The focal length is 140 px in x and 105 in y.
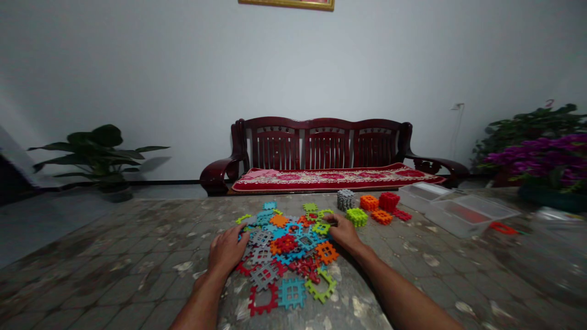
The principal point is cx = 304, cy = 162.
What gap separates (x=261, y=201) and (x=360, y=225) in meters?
0.394

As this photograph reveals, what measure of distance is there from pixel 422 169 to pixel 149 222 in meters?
1.846

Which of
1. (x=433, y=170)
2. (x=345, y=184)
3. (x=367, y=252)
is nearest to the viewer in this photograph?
(x=367, y=252)

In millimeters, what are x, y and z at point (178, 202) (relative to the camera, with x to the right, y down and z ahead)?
(-525, 220, 602)

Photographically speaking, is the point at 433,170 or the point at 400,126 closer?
the point at 433,170

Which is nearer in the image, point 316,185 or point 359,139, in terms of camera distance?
point 316,185

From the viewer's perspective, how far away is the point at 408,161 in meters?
1.472

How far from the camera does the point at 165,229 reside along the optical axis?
45.1cm

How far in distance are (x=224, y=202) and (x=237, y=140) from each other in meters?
0.900

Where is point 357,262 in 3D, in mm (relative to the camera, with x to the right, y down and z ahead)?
(120, 302, 329)

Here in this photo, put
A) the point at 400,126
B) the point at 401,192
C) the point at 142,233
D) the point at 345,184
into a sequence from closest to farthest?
the point at 142,233 → the point at 401,192 → the point at 345,184 → the point at 400,126

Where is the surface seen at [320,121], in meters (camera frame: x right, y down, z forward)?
(0.157, -0.537, 1.407)

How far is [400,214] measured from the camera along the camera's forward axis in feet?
1.759

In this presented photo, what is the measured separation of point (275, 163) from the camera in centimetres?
140.8

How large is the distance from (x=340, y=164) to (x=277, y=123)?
82.4 centimetres

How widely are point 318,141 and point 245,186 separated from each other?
2.858 feet

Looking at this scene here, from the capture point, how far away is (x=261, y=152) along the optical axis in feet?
4.519

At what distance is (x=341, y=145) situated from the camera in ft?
4.828

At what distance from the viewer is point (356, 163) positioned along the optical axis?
1527 millimetres

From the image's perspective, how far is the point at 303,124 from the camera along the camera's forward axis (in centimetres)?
137.1

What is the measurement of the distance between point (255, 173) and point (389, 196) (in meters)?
1.047

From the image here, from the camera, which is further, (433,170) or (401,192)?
(433,170)

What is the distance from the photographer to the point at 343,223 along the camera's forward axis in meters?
0.394
